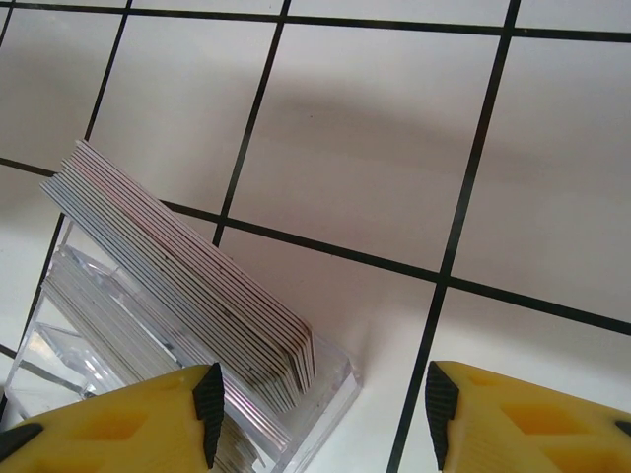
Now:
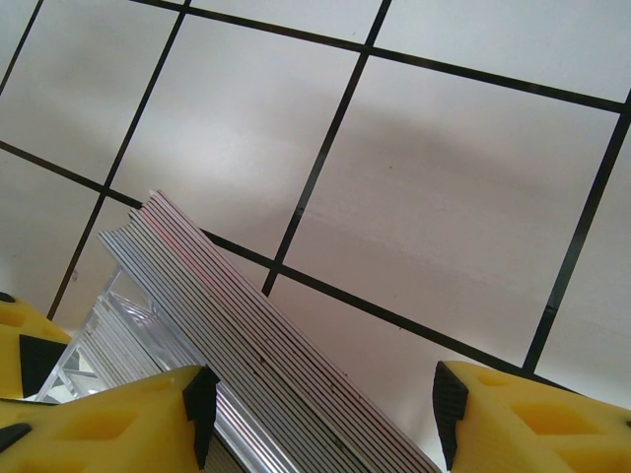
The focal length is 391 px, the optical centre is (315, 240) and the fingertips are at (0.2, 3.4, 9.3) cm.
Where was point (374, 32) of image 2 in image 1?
[286, 3]
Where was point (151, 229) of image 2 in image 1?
[83, 176]
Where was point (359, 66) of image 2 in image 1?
[276, 35]
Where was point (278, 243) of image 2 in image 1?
[222, 202]
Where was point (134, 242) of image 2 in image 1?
[70, 190]
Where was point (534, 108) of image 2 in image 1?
[427, 47]
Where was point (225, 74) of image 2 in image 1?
[164, 63]
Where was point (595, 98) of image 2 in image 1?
[478, 26]
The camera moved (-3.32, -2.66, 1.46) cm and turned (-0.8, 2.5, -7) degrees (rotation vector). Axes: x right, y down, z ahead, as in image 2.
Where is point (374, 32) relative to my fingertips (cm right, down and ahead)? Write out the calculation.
Match in image 1: (286, 3)
Lens distortion: small
With the camera's turn undone = (286, 3) rotated by (0.8, -2.5, 7) degrees = (298, -8)
Disparity in x = 298 - 374 = -76 px
Pixels from centre = 298 - 315 = -17 px
Depth = (focal length × move right - pixels from centre × move ahead) / disparity = (391 × (-3.32) - (-17) × 1.46) / (-76) = (-1298.12 - (-24.82)) / (-76) = -1273.3 / (-76) = 16.8 cm
Right of the camera ≈ 2.6 cm
Down from the camera ≈ -9.1 cm
From the fingertips = (right, down, depth) - fingertips = (2.6, -9.1, 16.8) - (0.2, 3.4, 9.3) = (2.4, -12.5, 7.5) cm
Would closing now pinch that exact spot? no
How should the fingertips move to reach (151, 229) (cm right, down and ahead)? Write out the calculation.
Match in image 1: (83, 176)
Lens distortion: small
With the camera's turn undone = (83, 176) rotated by (0.8, -2.5, 7) degrees = (69, 139)
Disparity in y = 139 - 229 = -90 px
Pixels from centre = 139 - 240 = -101 px
Depth = (focal length × move down - pixels from centre × move ahead) / disparity = (391 × (-2.66) - (-101) × 1.46) / (-90) = (-1040.06 - (-147.46)) / (-90) = -892.6 / (-90) = 9.9 cm
Right of the camera = (x - centre x) × depth / focal length = (151 - 315) × 9.9 / 391 = -4.2 cm
Down from the camera = (y - centre y) × depth / focal length = (229 - 240) × 9.9 / 391 = -0.3 cm
From the fingertips = (right, down, depth) - fingertips = (-4.2, -0.3, 9.9) - (0.2, 3.4, 9.3) = (-4.4, -3.7, 0.6) cm
Would closing now pinch that exact spot? no
